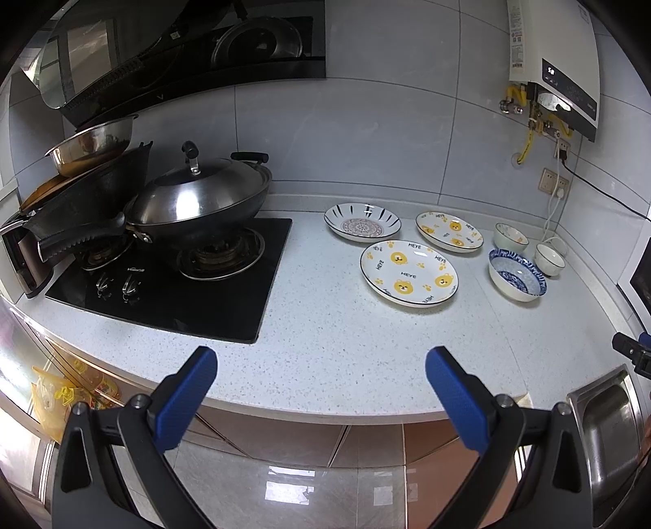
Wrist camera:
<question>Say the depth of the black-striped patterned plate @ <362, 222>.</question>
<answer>65.3 centimetres</answer>
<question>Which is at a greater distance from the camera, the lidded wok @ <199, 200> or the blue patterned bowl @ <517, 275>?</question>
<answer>the blue patterned bowl</answer>
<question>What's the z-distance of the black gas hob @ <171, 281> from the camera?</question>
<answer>43.9 centimetres</answer>
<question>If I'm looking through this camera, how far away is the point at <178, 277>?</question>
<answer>44.9 centimetres</answer>
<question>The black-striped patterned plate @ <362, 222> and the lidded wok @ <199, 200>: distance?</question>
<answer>42.7 centimetres</answer>
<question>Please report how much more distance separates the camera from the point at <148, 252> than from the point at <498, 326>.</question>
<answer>14.8 centimetres</answer>
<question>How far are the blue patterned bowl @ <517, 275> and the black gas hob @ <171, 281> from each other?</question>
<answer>79.0 centimetres</answer>
